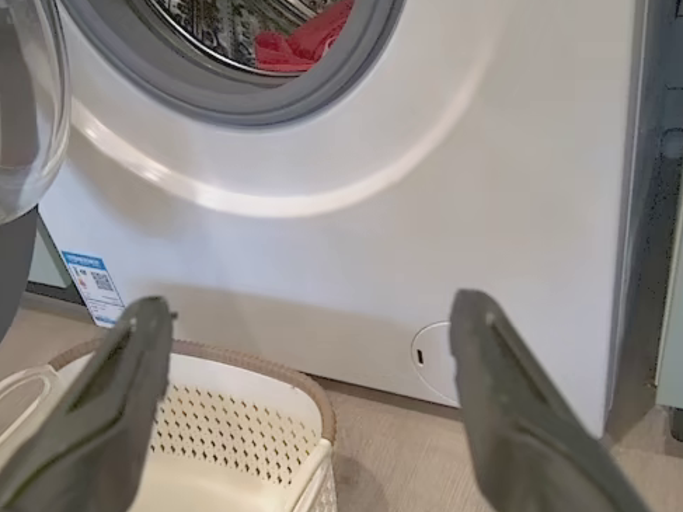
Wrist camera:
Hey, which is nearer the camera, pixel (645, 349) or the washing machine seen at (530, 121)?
The washing machine seen at (530, 121)
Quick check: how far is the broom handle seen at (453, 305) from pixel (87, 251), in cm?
Not in the image
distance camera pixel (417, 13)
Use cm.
Around 45 cm
